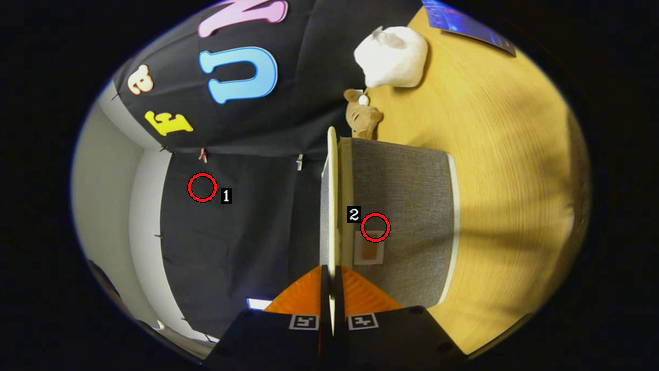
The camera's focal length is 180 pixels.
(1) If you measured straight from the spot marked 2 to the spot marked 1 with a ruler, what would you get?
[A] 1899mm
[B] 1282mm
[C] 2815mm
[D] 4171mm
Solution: [B]
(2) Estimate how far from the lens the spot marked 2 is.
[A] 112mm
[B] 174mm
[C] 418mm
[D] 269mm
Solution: [B]
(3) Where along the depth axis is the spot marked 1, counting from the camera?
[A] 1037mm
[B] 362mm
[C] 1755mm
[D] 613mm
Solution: [A]
